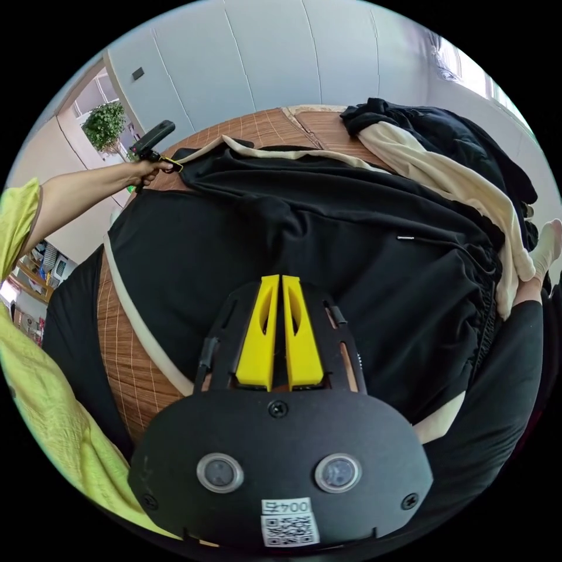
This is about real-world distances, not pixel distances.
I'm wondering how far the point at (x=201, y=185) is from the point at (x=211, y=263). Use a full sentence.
The segment joining the point at (x=211, y=263) and the point at (x=201, y=185) has a length of 21.6 cm.
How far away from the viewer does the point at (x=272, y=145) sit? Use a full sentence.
The z-distance from the camera to the point at (x=272, y=145) is 35.3 cm.
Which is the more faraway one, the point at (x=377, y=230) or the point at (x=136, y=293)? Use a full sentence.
Between the point at (x=377, y=230) and the point at (x=136, y=293), the object deeper in the scene is the point at (x=136, y=293).
